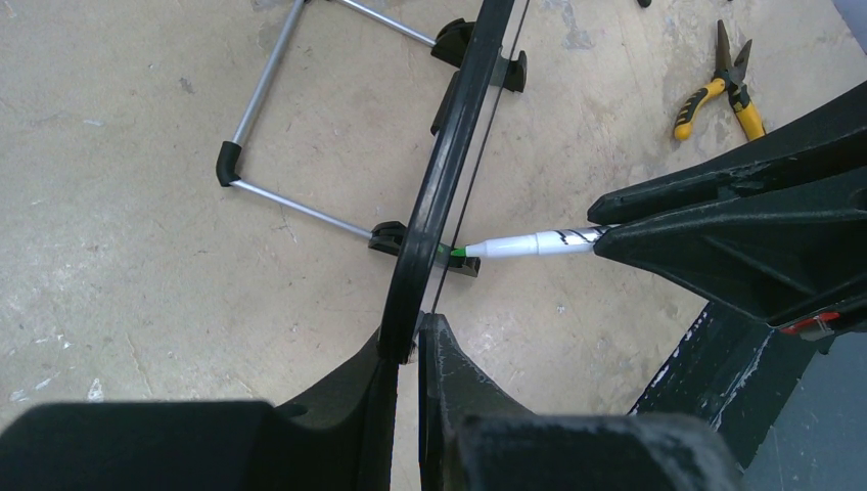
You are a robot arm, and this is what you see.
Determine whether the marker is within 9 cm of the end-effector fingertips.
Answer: yes
